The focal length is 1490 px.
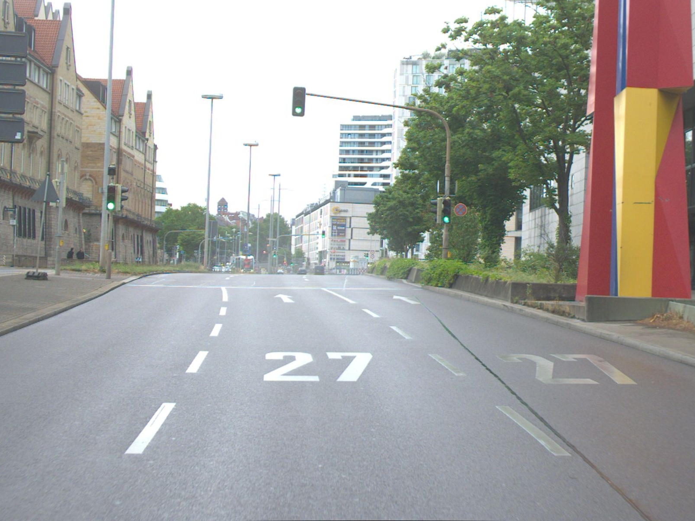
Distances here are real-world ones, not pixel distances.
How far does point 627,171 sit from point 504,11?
10.9 m

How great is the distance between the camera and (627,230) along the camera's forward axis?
1219 inches

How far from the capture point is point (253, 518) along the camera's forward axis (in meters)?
8.14

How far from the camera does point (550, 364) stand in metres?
18.3

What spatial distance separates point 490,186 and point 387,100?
8.94 metres

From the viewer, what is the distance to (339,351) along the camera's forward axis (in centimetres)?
2003

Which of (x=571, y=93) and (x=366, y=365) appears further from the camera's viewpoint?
(x=571, y=93)

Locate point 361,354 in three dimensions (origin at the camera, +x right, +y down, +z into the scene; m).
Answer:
(0.19, 1.21, 19.46)

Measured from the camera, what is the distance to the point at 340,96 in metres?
49.4

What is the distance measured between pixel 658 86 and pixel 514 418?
15779mm

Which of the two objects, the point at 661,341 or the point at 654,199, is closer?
the point at 661,341

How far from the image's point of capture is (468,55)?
1721 inches

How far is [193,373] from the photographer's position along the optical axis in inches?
640

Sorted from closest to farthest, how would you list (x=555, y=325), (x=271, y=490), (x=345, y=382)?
(x=271, y=490) → (x=345, y=382) → (x=555, y=325)

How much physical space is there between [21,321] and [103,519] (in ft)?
52.7

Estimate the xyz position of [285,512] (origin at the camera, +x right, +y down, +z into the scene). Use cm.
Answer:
(-35, 140, 832)

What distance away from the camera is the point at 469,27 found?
42858 millimetres

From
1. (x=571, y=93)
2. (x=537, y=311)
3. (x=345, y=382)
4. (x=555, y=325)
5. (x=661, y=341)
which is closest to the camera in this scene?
(x=345, y=382)

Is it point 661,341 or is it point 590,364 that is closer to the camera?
point 590,364

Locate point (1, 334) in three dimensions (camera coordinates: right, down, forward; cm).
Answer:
(-478, 103, 2064)

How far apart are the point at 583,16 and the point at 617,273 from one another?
1399cm

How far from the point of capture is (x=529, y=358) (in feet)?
62.7

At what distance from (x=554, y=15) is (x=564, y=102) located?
2.65 meters
